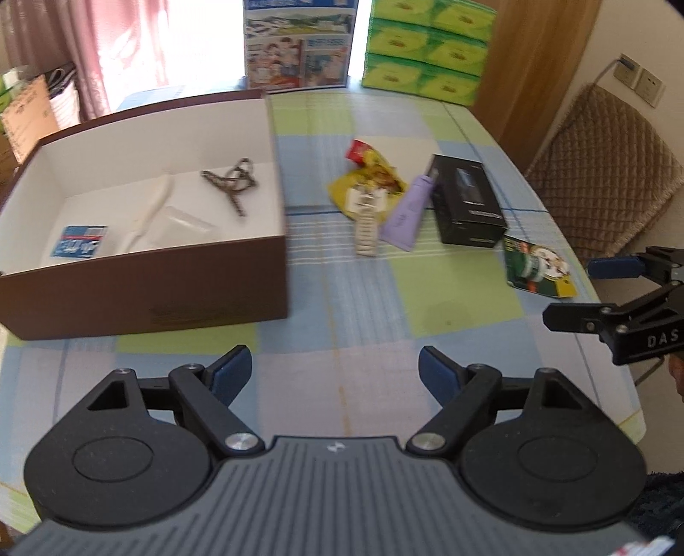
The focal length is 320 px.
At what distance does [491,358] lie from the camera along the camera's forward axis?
29.1cm

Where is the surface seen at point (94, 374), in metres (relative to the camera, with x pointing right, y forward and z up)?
(-0.237, 0.232, -0.100)

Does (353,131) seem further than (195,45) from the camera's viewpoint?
No

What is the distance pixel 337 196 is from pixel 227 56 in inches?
58.00

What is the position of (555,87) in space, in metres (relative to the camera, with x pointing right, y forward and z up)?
(0.697, 0.708, 0.589)

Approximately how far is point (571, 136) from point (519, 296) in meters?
0.747

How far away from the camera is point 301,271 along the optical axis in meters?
0.331

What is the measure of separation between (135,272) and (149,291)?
0.083 ft

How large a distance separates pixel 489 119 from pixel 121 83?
1632 millimetres

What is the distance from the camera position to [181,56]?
1114 millimetres

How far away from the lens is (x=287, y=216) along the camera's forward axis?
0.374 metres

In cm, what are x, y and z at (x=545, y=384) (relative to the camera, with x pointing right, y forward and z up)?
(6.3, 7.7, -3.4)

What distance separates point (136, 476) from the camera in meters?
0.042

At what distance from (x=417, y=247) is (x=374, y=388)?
0.177 meters

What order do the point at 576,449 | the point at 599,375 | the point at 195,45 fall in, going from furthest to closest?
the point at 195,45
the point at 599,375
the point at 576,449

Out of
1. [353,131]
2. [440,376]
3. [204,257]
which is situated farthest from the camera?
[353,131]

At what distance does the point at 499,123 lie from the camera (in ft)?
2.708

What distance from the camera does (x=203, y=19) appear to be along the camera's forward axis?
105.9 centimetres

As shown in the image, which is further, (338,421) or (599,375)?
(599,375)

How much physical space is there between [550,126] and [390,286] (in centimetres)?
99.7

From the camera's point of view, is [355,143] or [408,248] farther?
[355,143]

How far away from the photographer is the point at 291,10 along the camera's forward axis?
1.387 ft

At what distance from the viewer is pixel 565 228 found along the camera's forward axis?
2.594 ft
